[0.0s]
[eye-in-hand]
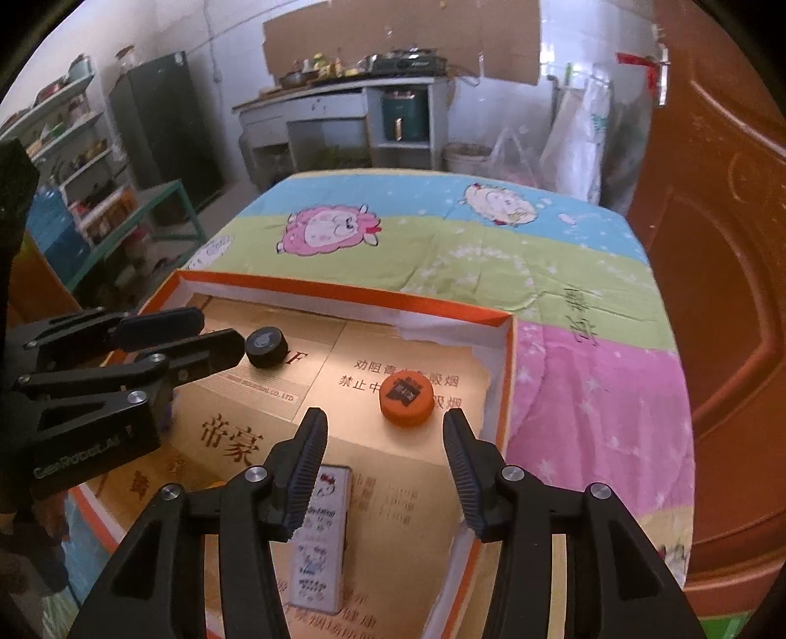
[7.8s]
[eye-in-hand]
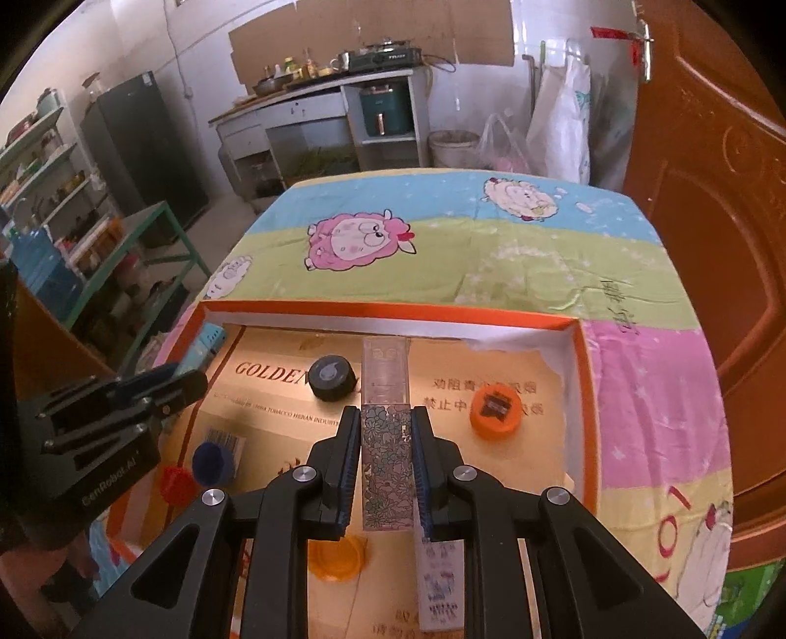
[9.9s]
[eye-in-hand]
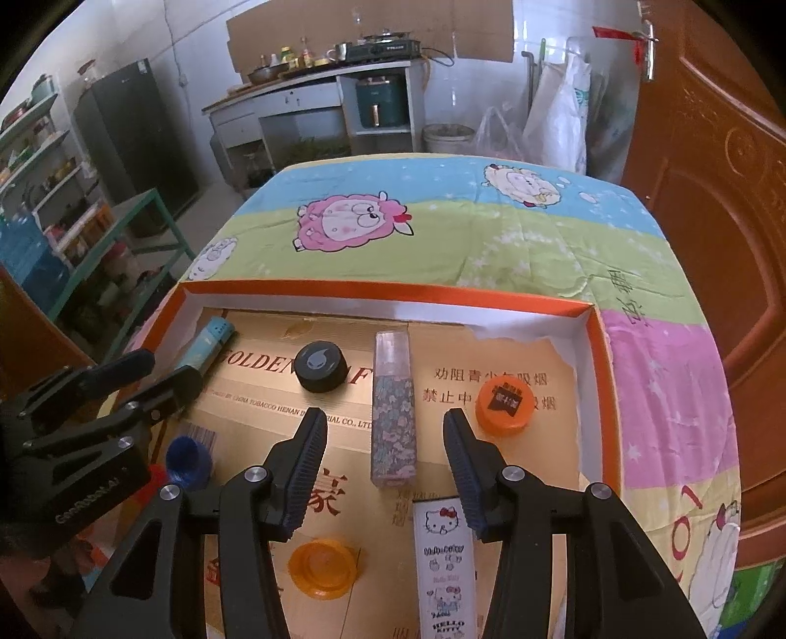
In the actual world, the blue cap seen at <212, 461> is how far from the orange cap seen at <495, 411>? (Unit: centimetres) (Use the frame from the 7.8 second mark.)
Roughly 17.5 centimeters.
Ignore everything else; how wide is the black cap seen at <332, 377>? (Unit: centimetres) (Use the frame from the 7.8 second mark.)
Around 2.9 centimeters, I'd say.
